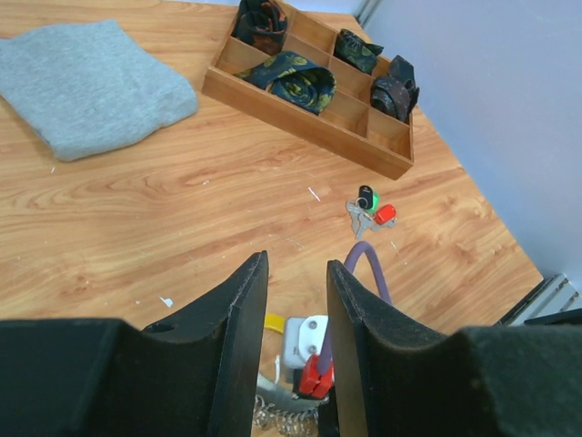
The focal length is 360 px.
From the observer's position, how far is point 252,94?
50.7cm

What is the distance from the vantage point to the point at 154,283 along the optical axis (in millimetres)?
370

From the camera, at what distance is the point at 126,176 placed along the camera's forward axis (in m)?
0.413

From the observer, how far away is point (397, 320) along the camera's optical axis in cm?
8.4

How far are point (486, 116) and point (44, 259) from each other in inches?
30.54

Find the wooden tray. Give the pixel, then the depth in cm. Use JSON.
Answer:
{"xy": [300, 119], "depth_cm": 53.2}

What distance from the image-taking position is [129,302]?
35.2 centimetres

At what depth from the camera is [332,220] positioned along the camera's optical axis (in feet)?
1.672

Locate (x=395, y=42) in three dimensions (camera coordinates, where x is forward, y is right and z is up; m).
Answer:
(0.828, 0.231, 0.421)

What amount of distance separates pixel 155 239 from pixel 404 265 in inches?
13.65

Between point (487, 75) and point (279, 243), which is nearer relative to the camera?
point (279, 243)

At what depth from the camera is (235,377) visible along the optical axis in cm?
8.2

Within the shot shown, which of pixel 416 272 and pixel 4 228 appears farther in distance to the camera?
pixel 416 272

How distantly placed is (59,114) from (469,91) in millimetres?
724

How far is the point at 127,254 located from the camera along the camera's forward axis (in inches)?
14.67

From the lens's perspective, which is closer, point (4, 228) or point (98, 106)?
point (4, 228)

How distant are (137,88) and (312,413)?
43.7cm

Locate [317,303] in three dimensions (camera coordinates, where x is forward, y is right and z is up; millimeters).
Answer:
(437, 26, -101)
